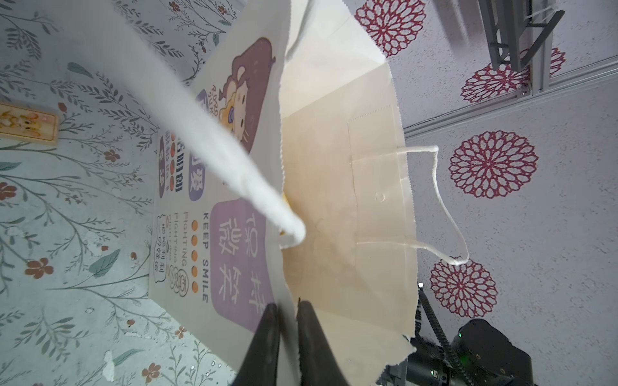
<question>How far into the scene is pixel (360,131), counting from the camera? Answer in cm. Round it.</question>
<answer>About 22 centimetres from the camera.</answer>
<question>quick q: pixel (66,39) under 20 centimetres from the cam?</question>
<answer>no</answer>
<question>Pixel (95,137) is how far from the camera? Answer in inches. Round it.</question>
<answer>11 inches from the camera.</answer>
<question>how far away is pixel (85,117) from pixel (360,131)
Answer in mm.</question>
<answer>Somewhere around 329 millimetres.</answer>
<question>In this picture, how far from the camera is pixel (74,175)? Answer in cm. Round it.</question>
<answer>Approximately 25 centimetres.</answer>
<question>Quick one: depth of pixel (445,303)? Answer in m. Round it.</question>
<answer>Approximately 0.72 metres.</answer>
